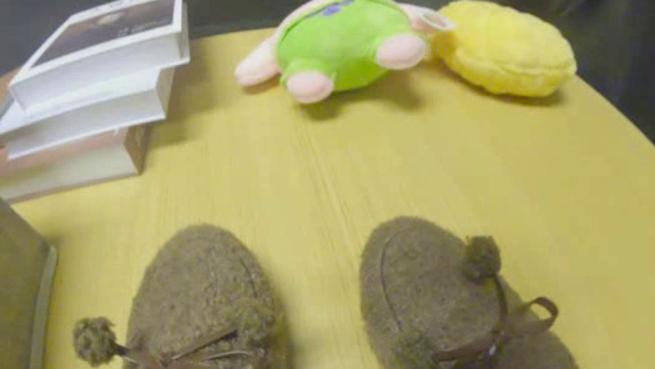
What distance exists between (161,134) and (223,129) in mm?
64

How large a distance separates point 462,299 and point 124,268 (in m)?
0.222

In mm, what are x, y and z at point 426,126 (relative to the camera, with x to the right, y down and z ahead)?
(96, -69, 394)

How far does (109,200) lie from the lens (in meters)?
0.315

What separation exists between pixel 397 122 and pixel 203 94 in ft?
0.713

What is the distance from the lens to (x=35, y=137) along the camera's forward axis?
0.301 m

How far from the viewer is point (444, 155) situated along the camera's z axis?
1.173ft

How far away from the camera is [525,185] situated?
1.079 feet

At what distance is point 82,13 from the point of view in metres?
0.465

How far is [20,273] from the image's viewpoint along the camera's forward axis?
21.5cm

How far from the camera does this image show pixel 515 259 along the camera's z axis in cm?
26.1

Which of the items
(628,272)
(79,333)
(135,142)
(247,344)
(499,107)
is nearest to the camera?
(79,333)

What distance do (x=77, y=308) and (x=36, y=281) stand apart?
44mm

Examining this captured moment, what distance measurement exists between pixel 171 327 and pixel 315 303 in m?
0.098

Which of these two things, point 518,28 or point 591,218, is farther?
point 518,28

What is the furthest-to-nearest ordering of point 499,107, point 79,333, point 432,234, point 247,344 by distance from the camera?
point 499,107 → point 432,234 → point 247,344 → point 79,333

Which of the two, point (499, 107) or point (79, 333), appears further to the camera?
point (499, 107)

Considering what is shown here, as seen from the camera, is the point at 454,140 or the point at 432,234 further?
the point at 454,140

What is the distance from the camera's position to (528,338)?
13.0cm

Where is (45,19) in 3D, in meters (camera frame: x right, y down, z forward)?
(-0.531, -0.431, 0.612)

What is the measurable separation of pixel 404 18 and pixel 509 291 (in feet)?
1.015

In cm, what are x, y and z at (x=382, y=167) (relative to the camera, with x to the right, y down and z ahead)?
(4.5, -1.7, 33.9)

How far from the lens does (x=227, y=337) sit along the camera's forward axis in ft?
0.496
